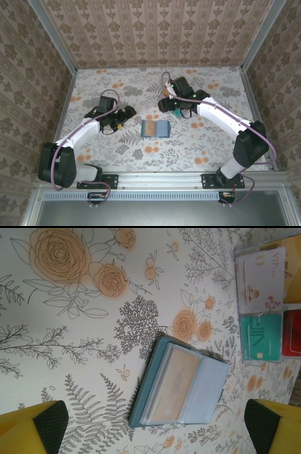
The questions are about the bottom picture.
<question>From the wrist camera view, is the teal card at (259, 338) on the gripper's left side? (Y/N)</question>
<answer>N.</answer>
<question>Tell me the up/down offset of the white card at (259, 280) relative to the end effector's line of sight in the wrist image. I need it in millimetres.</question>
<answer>37mm up.</answer>
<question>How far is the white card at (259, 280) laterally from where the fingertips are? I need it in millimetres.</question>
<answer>150mm right.</answer>
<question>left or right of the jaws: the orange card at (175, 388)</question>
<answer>Right.</answer>
